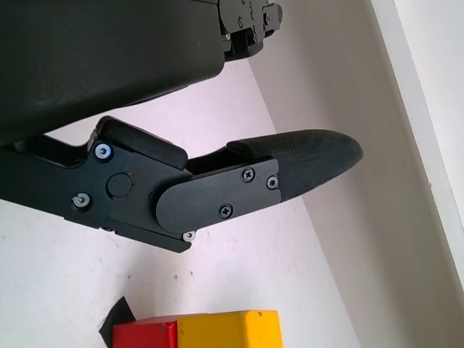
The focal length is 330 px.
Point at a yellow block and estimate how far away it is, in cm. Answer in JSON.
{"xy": [247, 330], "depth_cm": 17.1}
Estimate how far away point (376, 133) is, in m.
0.503
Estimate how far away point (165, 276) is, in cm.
25.6
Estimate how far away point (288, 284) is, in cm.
43.0
